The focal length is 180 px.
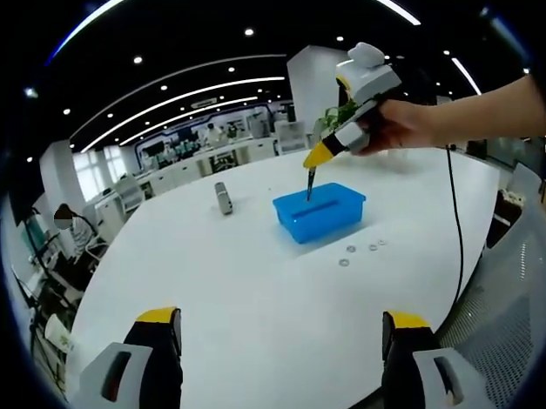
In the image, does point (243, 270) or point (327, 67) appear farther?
point (327, 67)

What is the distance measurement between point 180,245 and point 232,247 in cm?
15.4

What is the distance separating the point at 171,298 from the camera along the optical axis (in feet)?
0.835

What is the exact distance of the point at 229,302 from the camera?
238mm

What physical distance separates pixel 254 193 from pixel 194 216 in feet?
0.703

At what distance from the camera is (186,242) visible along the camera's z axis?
16.42 inches

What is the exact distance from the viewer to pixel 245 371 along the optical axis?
0.457ft

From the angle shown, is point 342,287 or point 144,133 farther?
point 144,133

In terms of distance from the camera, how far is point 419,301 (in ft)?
0.527

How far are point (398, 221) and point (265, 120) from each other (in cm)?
334.0

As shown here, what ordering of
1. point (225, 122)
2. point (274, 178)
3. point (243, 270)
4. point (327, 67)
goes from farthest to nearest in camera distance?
point (225, 122)
point (327, 67)
point (274, 178)
point (243, 270)

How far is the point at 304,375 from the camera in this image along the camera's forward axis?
12.6 centimetres

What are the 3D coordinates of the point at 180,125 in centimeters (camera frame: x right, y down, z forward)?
(-276.6, -241.2, 466.5)

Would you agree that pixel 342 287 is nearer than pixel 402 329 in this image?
No

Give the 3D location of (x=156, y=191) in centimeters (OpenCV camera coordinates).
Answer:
(-173.0, -22.8, 233.4)

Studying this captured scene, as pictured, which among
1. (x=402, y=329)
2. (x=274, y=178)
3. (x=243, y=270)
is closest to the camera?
(x=402, y=329)

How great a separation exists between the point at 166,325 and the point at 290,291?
202 mm

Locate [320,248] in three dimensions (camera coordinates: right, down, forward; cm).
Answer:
(8.3, 7.7, 31.0)

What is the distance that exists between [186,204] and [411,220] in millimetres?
735

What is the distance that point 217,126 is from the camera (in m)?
4.957

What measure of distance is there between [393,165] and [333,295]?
709mm

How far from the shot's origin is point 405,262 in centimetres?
22.9

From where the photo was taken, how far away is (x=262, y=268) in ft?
0.962
